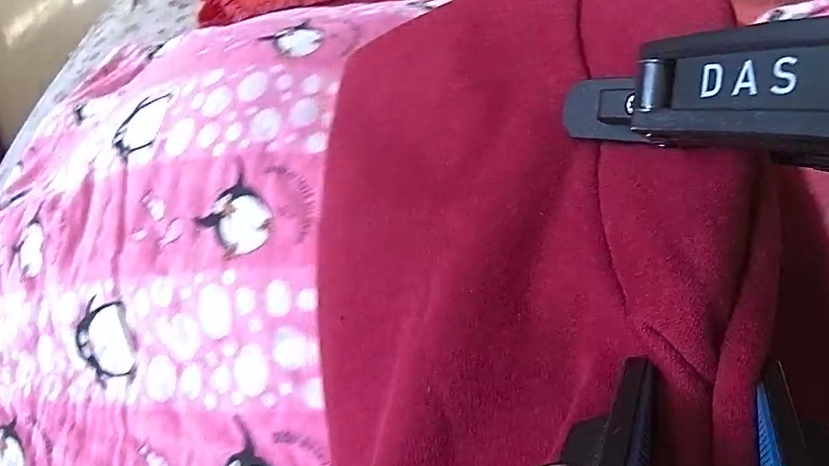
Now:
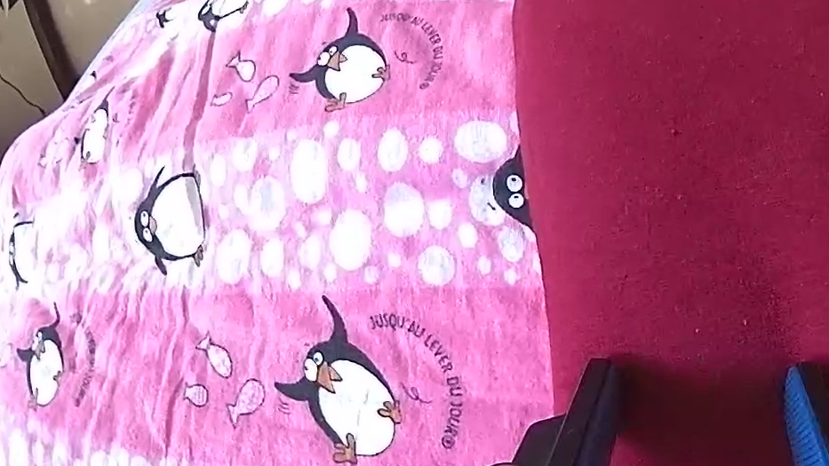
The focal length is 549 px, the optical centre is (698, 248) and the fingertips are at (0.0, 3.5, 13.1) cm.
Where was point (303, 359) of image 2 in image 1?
out of view
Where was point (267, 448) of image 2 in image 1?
out of view
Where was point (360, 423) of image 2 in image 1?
out of view
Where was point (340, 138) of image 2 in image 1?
[237, 285]
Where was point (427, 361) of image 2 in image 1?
out of view
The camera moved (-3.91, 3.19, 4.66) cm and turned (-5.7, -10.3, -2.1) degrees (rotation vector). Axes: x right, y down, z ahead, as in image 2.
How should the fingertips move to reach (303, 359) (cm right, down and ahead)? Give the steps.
In image 1: out of view, so can't triangulate
Depth: about 15.9 cm
Right of the camera: about -14.4 cm
Down from the camera: about 4.0 cm
Offset = (right, down, depth) - fingertips = (-14.4, 4.0, 15.9) - (0.0, 3.5, 13.1) = (-14.4, 0.5, 2.8) cm
Is that point where the fingertips would close? no
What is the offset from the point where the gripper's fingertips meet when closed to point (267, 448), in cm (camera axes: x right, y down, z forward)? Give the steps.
In image 1: out of view, so can't triangulate
Depth: about 14.0 cm
Right of the camera: about -15.3 cm
Down from the camera: about 7.1 cm
Offset = (right, down, depth) - fingertips = (-15.3, 7.1, 14.0) - (0.0, 3.5, 13.1) = (-15.3, 3.6, 0.9) cm
Is that point where the fingertips would close? no
